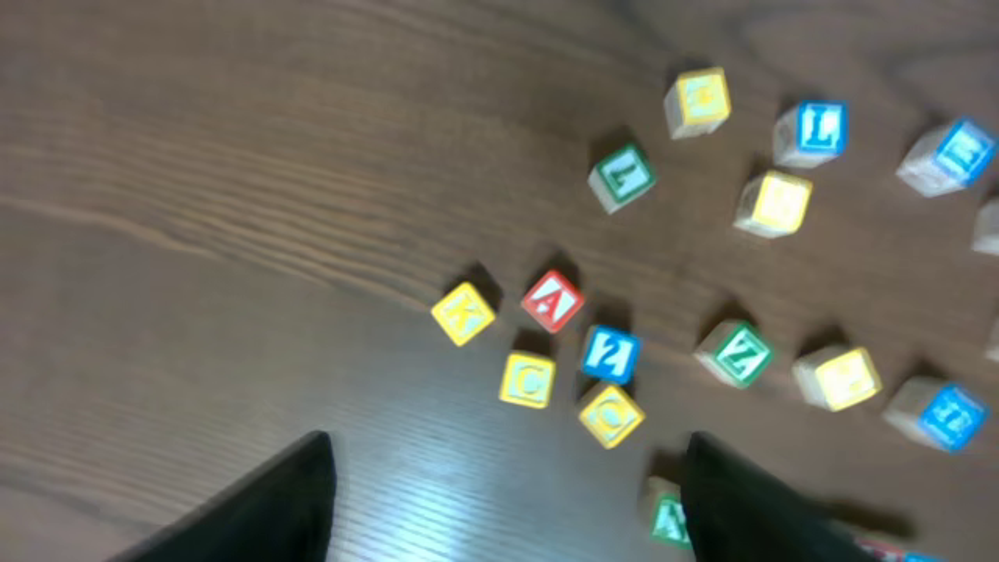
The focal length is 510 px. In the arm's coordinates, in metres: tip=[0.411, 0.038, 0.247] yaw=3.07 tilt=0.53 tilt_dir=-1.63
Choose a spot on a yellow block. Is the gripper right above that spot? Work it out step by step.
Yellow block: pixel (528, 377)
Spot straight below the gripper: (504, 356)
Offset right in the picture ~ 0.016 m
Offset up in the picture ~ -0.010 m
Picture right, in the arm's axes = (cos(yaw), sin(yaw)) = (cos(3.07), sin(3.07)) = (-0.997, 0.072)
Picture up, in the arm's axes = (-sin(yaw), cos(yaw)) = (-0.072, -0.997)
Move = offset right * picture right + offset up * picture up = 0.016 * (-0.997, 0.072) + (-0.010) * (-0.072, -0.997) = (-0.015, 0.011) m
Goal = tip + move = (0.411, 0.038) + (-0.015, 0.011) = (0.396, 0.049) m
Distance to move = sqrt((-0.015)**2 + 0.011**2) = 0.019 m
Lined up (within 0.02 m)? 0.019 < 0.02, so yes
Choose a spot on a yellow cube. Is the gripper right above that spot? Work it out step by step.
Yellow cube: pixel (462, 313)
Spot straight below the gripper: (504, 356)
Offset right in the picture ~ -0.026 m
Offset up in the picture ~ 0.029 m
Picture right, in the arm's axes = (cos(yaw), sin(yaw)) = (cos(3.07), sin(3.07)) = (-0.997, 0.072)
Picture up, in the arm's axes = (-sin(yaw), cos(yaw)) = (-0.072, -0.997)
Move = offset right * picture right + offset up * picture up = -0.026 * (-0.997, 0.072) + 0.029 * (-0.072, -0.997) = (0.024, -0.031) m
Goal = tip + move = (0.411, 0.038) + (0.024, -0.031) = (0.435, 0.007) m
Distance to move = sqrt(0.024**2 + (-0.031)**2) = 0.039 m
Lined up (within 0.02 m)? 0.039 >= 0.02, so no
